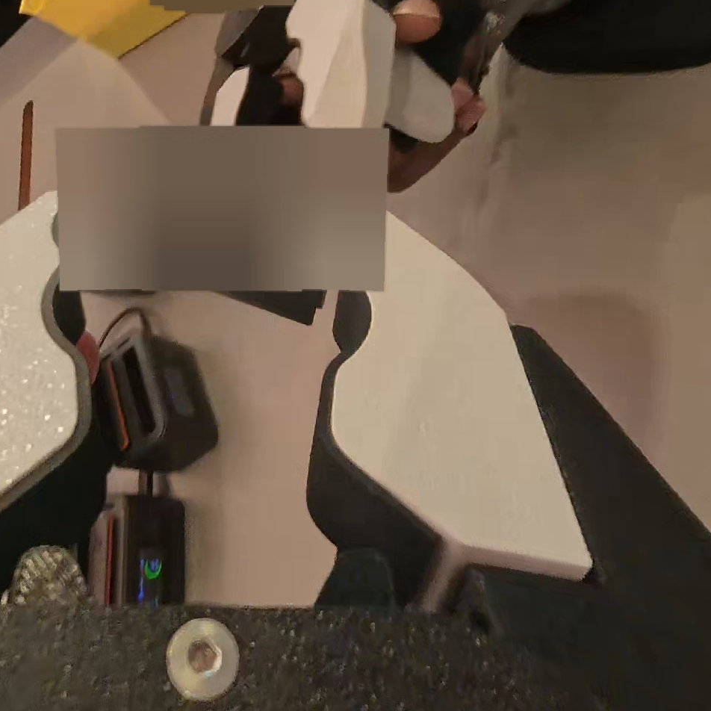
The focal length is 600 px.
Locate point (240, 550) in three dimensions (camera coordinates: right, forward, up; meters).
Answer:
(-0.068, 0.348, -0.102)

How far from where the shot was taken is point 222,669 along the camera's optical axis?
55 mm

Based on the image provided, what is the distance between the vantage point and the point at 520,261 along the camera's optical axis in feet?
1.02

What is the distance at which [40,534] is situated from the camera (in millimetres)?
67

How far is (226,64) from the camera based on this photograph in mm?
228

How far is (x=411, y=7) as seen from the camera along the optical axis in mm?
183

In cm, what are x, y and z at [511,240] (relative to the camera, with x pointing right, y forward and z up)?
(7.1, 31.4, 6.1)

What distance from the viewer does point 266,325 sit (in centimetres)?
37.0

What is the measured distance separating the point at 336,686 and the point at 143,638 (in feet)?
0.05

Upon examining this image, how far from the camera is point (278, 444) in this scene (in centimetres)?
35.0

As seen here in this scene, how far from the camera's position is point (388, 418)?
0.08 metres

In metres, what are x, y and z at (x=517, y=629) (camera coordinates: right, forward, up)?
(0.013, 0.066, -0.023)

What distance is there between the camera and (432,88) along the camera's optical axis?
19.2cm
